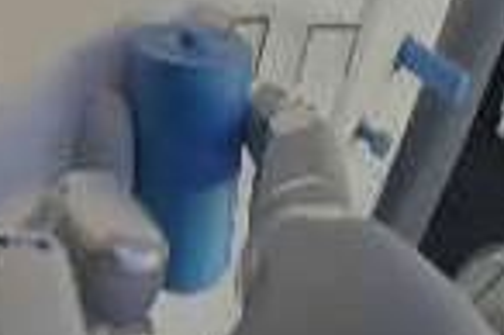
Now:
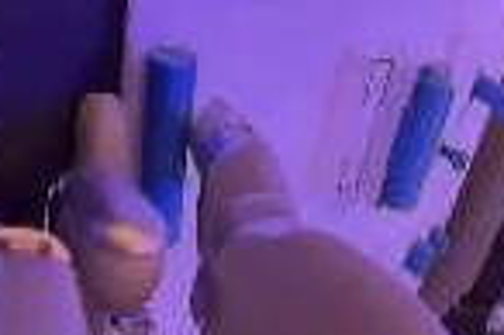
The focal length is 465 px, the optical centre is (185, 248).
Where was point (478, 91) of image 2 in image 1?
[405, 61]
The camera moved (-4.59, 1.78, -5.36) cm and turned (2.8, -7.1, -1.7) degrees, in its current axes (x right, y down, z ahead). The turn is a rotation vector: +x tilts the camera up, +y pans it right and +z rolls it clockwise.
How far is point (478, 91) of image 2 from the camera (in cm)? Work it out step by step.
In image 1: (405, 61)
Lens distortion: too large to triangulate
Estimated depth: about 28.5 cm
